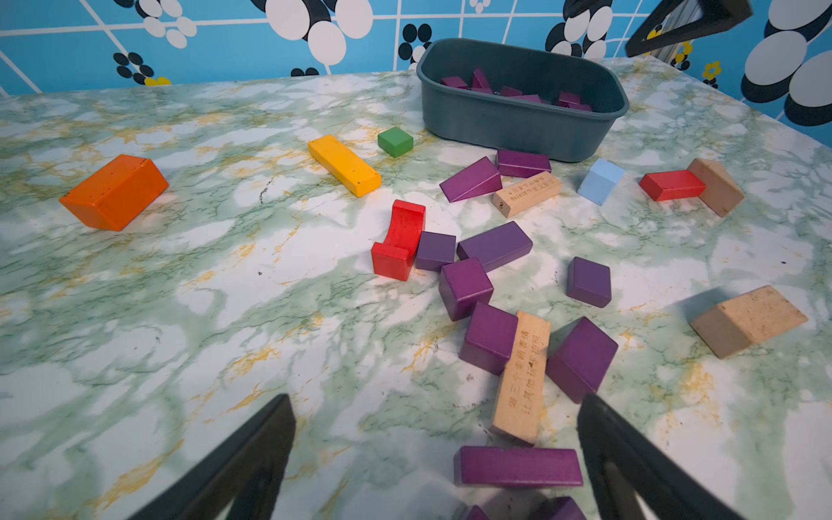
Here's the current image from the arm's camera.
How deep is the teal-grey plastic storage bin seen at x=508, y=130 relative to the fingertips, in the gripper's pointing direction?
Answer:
29.4 centimeters.
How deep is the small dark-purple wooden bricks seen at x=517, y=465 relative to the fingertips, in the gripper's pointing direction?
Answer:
2.1 centimeters.
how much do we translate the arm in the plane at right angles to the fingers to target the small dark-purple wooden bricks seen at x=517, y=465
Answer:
Right 4.3 centimeters and down 7.0 centimeters.
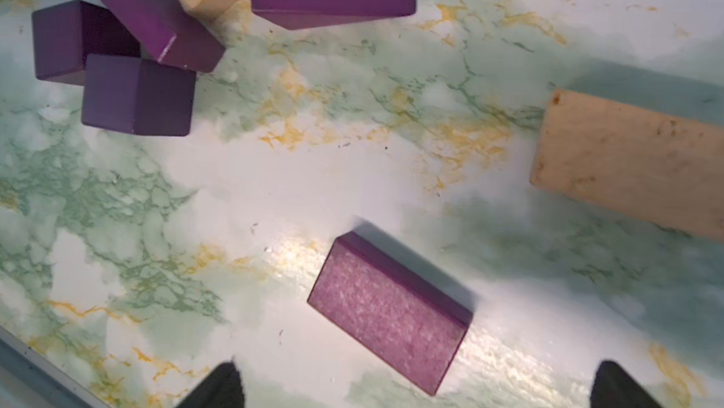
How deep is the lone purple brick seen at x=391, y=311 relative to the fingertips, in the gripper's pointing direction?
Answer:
5.5 centimeters.
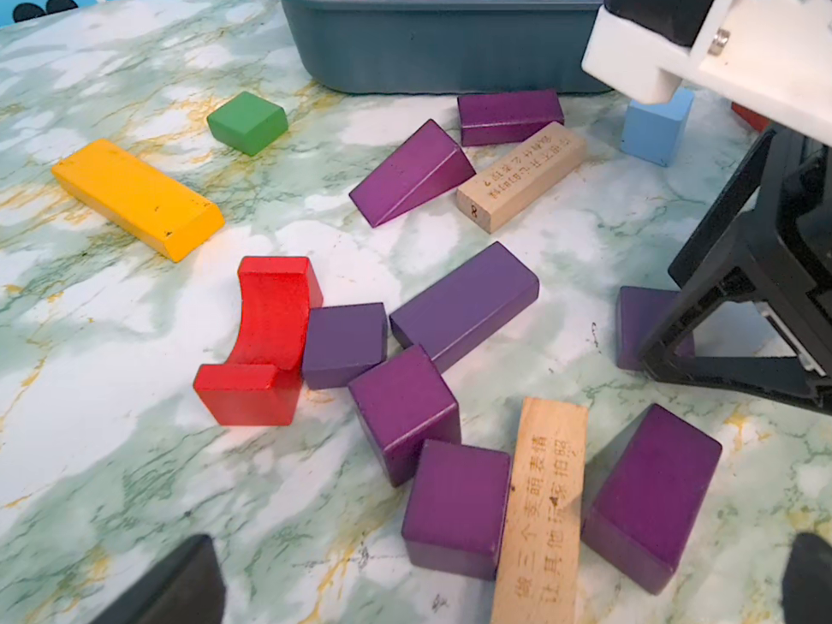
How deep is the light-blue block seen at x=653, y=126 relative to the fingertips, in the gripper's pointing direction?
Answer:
24.1 centimeters.
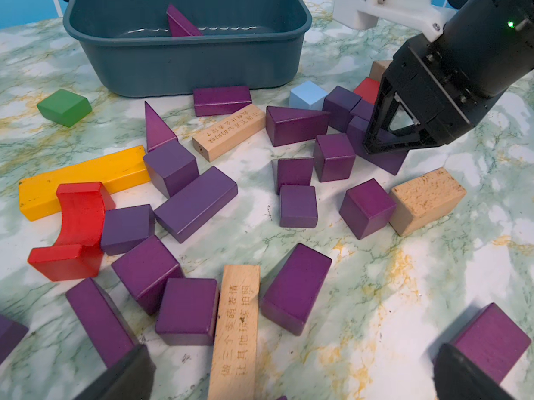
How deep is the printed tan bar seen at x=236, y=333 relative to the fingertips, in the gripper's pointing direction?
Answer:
5.7 centimeters.
